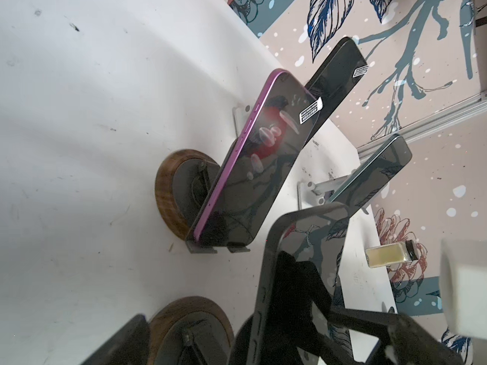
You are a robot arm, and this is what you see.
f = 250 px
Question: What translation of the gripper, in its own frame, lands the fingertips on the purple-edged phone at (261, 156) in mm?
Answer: left 6mm, up 13mm and forward 129mm

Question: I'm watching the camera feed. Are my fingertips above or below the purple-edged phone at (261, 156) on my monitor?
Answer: below

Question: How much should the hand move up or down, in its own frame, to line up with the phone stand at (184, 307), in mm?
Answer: down 89mm

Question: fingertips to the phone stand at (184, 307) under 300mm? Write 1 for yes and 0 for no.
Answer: 1

